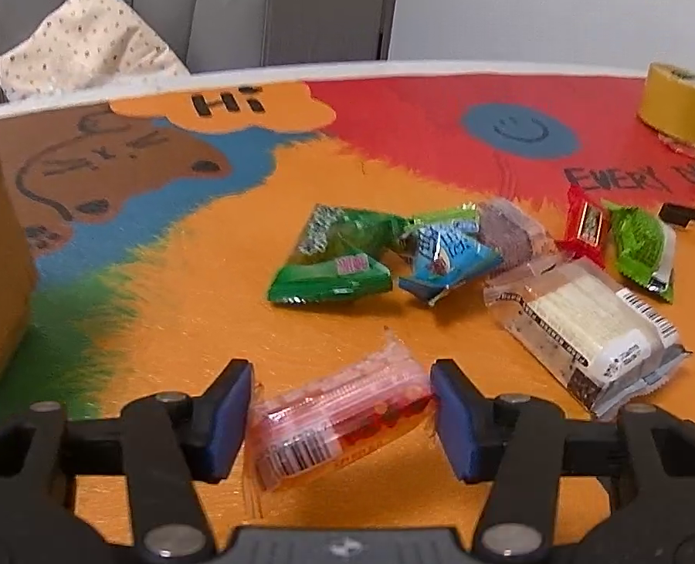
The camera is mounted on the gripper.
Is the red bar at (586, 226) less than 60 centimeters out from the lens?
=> Yes.
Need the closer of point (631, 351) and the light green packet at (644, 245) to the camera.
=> Point (631, 351) is closer.
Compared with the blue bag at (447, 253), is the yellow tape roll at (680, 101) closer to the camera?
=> No.
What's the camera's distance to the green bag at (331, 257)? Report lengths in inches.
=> Estimated at 9.5 inches.
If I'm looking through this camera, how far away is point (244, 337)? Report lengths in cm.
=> Close to 23.7 centimeters.
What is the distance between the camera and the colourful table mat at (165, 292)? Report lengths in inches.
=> It's about 9.9 inches away.
